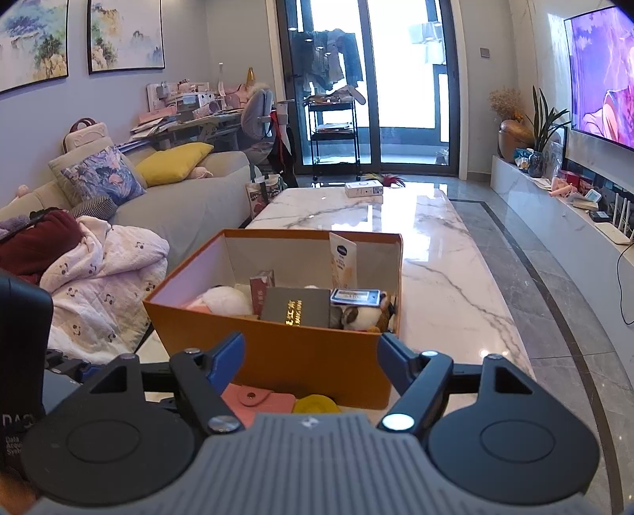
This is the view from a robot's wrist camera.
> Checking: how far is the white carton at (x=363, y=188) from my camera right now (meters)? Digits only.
0.909
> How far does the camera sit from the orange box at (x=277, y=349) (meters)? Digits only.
0.281
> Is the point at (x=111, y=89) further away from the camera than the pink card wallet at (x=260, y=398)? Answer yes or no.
Yes.
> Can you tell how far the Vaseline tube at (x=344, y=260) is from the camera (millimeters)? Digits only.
419
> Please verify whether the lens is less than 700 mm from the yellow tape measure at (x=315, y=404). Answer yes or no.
Yes.
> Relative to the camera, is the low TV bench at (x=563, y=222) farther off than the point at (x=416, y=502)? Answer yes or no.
Yes.
